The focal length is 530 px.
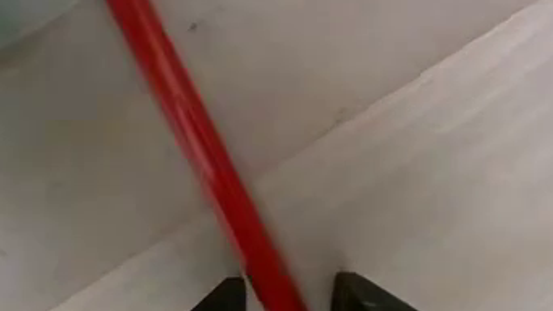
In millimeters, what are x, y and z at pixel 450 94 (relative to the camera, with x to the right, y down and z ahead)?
(29, -10, 91)

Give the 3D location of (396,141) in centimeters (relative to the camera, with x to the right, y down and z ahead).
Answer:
(2.0, -0.2, 9.1)

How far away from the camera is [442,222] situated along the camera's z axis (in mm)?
93

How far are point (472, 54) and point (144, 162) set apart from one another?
5.7 centimetres

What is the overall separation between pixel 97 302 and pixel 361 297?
0.047 m

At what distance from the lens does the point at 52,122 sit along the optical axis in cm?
8.8

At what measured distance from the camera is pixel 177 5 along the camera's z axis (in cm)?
8.7

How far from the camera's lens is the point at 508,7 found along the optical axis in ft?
0.296

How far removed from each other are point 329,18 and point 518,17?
3.0 centimetres

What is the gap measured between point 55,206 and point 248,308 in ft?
0.128

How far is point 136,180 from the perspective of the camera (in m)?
0.090

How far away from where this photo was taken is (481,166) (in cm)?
9.2

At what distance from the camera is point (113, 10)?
0.284 feet

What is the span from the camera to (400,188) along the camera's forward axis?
0.302ft

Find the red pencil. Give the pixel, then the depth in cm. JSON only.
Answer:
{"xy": [265, 272], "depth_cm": 9.2}
